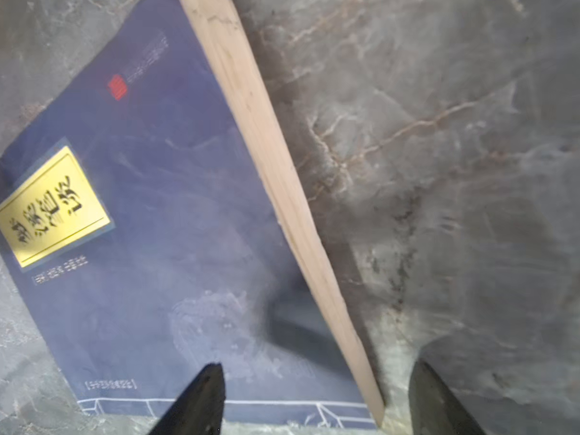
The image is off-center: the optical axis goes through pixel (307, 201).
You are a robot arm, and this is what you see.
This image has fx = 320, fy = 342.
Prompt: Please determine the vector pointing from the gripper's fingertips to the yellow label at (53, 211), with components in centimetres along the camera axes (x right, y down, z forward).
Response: (-11.3, -4.5, 4.6)

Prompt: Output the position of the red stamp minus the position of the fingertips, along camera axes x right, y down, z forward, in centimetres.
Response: (-5.8, -8.2, 0.2)

